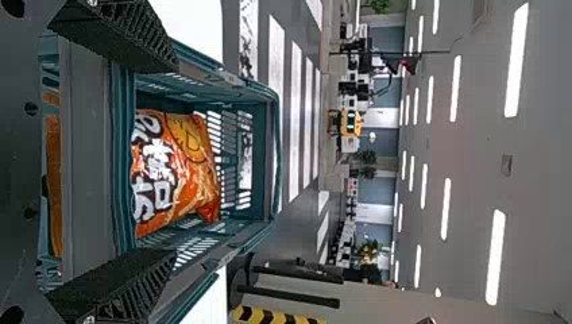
The spot at (548,227) sits 2.7 m from the camera.
The camera is separated from the spot at (536,236) by 2.9 m.
The spot at (458,127) lies at roughly 5.5 m from the camera.
